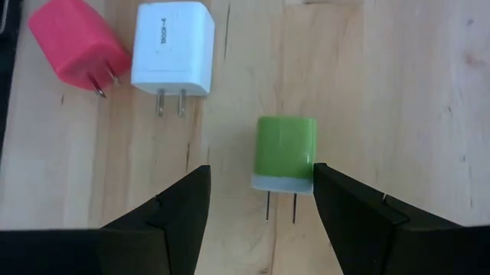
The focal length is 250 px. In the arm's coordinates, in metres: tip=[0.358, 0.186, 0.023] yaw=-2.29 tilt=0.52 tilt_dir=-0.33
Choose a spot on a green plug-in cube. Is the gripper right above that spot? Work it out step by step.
Green plug-in cube: at (286, 134)
Spot straight below the gripper: (270, 176)
Error right in the image ≈ 0.008 m
Error up in the image ≈ 0.020 m
Image right, in the arm's axes = (cos(yaw), sin(yaw)) = (cos(-2.29), sin(-2.29)) = (-0.659, -0.752)
Image up, in the arm's axes = (-sin(yaw), cos(yaw)) = (0.752, -0.659)
Move = error right × image right + error up × image up = 0.008 × (-0.659, -0.752) + 0.020 × (0.752, -0.659) = (0.010, -0.019) m
Goal = tip + move = (0.358, 0.186) + (0.010, -0.019) = (0.368, 0.167) m
Length of the move = √(0.010² + (-0.019)²) = 0.021 m
Lined up (within 0.02 m)? 0.021 ≥ 0.02, so no
